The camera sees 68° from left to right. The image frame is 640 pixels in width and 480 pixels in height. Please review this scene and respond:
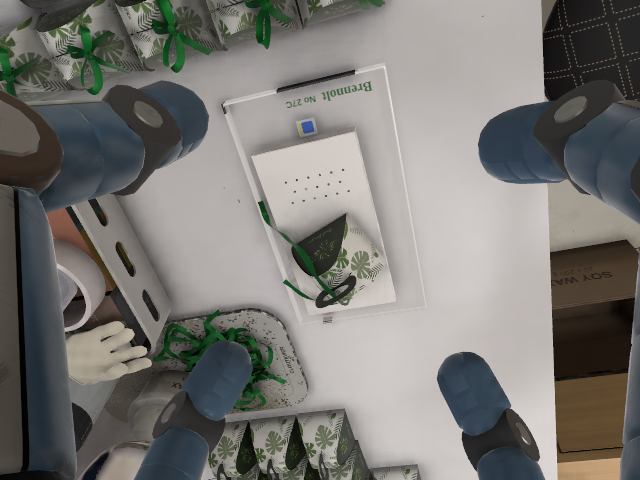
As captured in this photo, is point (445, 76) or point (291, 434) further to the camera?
point (291, 434)

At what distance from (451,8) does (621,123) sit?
1.088 feet

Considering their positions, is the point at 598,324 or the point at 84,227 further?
the point at 598,324

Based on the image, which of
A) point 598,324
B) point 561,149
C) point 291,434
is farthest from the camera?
point 598,324

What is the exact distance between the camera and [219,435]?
17.9 cm

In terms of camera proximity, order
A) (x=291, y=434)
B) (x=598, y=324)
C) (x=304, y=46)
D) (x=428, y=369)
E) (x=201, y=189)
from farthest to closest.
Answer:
(x=598, y=324)
(x=291, y=434)
(x=428, y=369)
(x=201, y=189)
(x=304, y=46)

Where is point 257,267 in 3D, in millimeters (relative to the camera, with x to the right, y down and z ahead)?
(-70, 31, 530)

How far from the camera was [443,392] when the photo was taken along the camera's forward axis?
18.7cm

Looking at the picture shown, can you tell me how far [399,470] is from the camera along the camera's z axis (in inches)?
27.19

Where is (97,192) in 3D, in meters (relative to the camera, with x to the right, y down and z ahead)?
(-0.048, -0.010, 0.102)

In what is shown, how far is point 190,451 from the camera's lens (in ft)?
0.546

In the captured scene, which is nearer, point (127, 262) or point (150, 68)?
point (150, 68)

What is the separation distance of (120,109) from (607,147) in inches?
4.11

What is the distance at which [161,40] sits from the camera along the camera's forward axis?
356 mm

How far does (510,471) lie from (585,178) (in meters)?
0.106

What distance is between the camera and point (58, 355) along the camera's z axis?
0.209 ft

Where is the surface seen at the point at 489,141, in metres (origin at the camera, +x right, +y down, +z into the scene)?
(0.048, -0.028, 0.135)

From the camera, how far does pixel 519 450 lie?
0.163m

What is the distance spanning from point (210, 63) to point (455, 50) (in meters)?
0.211

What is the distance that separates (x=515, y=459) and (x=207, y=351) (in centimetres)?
12.0

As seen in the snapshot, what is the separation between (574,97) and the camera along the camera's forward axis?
0.115 metres

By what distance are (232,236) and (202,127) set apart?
0.377 m

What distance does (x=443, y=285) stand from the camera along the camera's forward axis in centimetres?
52.2
